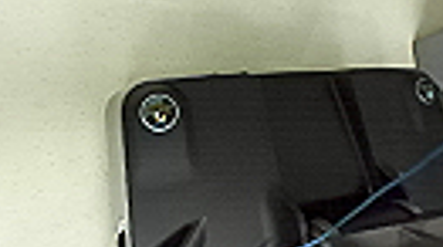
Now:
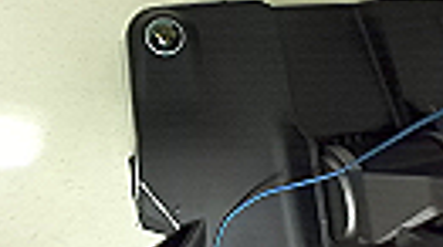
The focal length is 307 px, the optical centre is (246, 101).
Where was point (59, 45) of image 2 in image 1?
[35, 99]
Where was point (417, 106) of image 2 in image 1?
[385, 171]
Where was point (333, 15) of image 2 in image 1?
[311, 84]
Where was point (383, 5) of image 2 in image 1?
[355, 77]
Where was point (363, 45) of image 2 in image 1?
[338, 112]
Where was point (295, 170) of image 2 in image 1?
[284, 242]
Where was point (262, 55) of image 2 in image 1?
[251, 128]
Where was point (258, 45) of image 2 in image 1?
[247, 118]
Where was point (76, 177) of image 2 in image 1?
[46, 240]
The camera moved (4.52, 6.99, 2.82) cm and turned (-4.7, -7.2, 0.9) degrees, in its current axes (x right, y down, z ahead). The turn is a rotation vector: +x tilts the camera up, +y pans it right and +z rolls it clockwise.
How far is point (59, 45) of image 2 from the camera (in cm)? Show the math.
Same point in image 1: (35, 99)
Lens distortion: small
With the camera's turn undone = (35, 99) rotated by (4.7, 7.2, -0.9) degrees = (87, 78)
Shift in y = 78 − 45 = 33 px
Pixels from centre = 78 − 101 = -23 px
Depth = (focal length × move down − pixels from centre × move ahead) / shift = (307 × 6.99 − (-23) × 2.82) / 33 = (2145.93 − (-64.86)) / 33 = 2210.79 / 33 = 67.0 cm
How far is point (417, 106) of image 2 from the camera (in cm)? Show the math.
Same point in image 1: (385, 171)
Lens distortion: small
With the camera's turn undone = (385, 171) rotated by (4.7, 7.2, -0.9) degrees = (433, 146)
Shift in y = 146 − 106 = 40 px
Pixels from centre = 146 − 101 = 45 px
Depth = (focal length × move down − pixels from centre × move ahead) / shift = (307 × 6.99 − 45 × 2.82) / 40 = (2145.93 − 126.9) / 40 = 2019.03 / 40 = 50.5 cm
